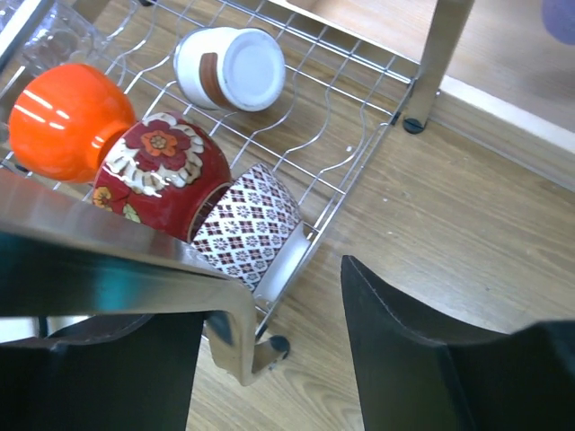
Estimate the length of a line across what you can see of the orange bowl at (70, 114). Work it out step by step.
Actual span ≈ 10.1 cm
Edges: (32, 170), (102, 74)
Span in the image = √((102 - 32)² + (170 - 74)²) = 119 px
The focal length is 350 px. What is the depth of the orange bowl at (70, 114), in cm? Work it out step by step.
Distance from the camera = focal length · actual span / span in the image = 350 · 10.1 / 119 = 29.7 cm
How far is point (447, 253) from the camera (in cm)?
32.6
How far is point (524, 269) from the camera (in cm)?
31.2
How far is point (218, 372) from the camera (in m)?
0.34
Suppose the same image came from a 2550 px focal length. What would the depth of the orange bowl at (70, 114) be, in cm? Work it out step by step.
Distance from the camera = focal length · actual span / span in the image = 2550 · 10.1 / 119 = 216.4 cm
